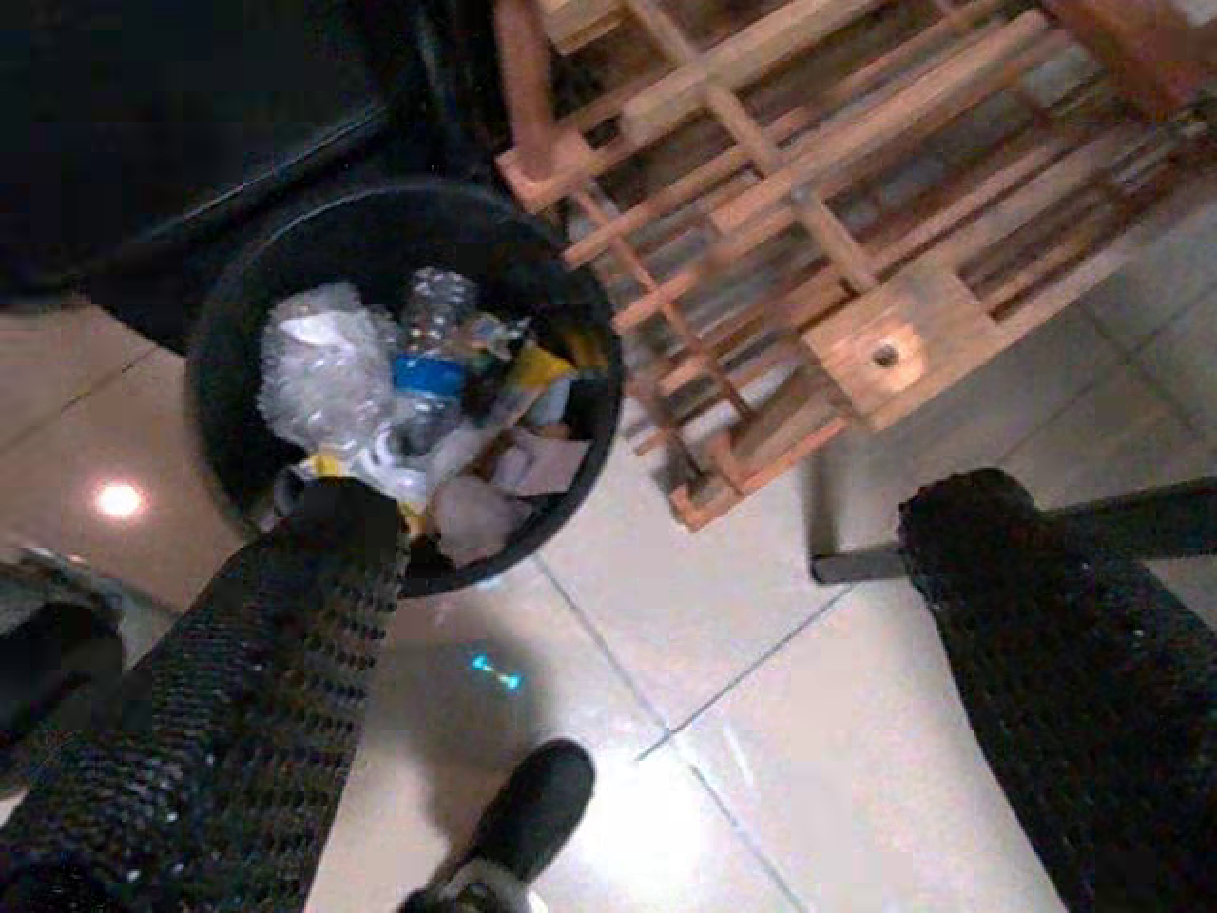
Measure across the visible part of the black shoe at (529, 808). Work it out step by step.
Physical size: about 6.3 cm
Opposite edges: (503, 789), (569, 838)
Apparent size = sqrt((569 - 503)^2 + (838 - 789)^2) = 82 px
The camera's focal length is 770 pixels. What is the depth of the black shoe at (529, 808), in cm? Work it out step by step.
Distance from the camera = focal length * physical size / apparent size = 770 * 6.3 / 82 = 59.2 cm
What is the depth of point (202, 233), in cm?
48.3
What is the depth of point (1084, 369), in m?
0.690
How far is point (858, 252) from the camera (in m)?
0.287
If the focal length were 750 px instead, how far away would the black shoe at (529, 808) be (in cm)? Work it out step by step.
Distance from the camera = focal length * physical size / apparent size = 750 * 6.3 / 82 = 57.6 cm
